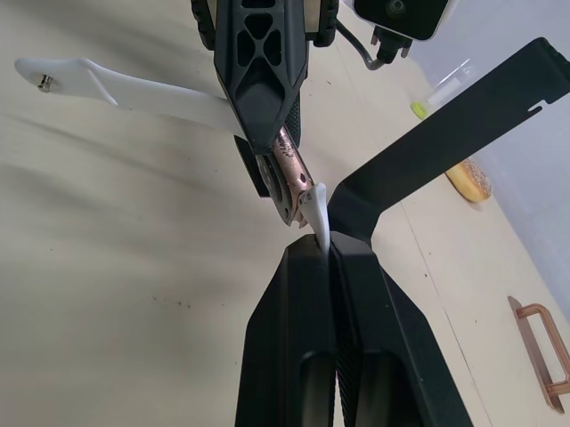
| camera-nearest of point (97, 187) and point (241, 112) | point (241, 112) |
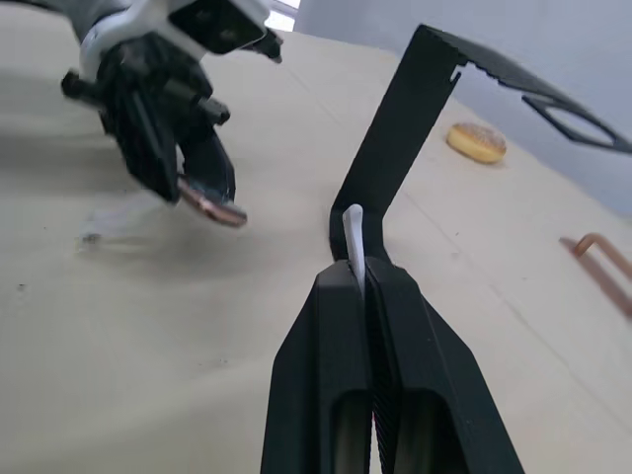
| camera-nearest of point (223, 43) and point (476, 160) | point (223, 43) |
